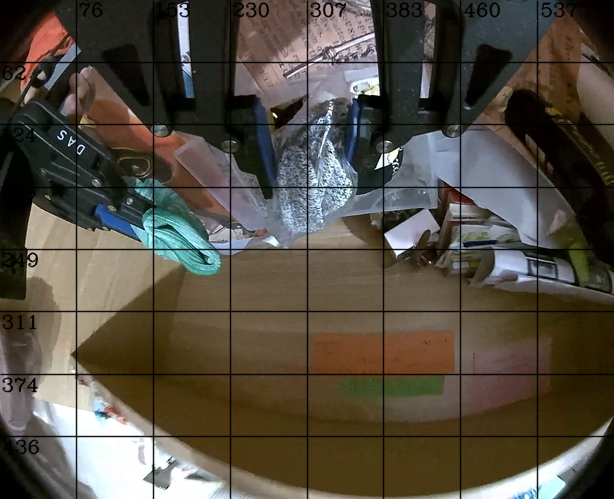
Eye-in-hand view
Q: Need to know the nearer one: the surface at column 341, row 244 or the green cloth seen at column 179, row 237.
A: the green cloth seen at column 179, row 237
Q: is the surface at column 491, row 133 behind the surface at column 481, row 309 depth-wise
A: no
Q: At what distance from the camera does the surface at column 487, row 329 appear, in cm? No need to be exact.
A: 25 centimetres
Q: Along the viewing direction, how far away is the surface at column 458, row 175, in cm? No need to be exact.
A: 23 centimetres
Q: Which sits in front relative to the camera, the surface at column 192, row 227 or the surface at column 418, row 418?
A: the surface at column 192, row 227
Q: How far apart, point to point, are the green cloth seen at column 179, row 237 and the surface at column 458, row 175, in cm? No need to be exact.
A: 29 centimetres
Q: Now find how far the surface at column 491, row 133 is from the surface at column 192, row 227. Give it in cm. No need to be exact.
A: 31 centimetres
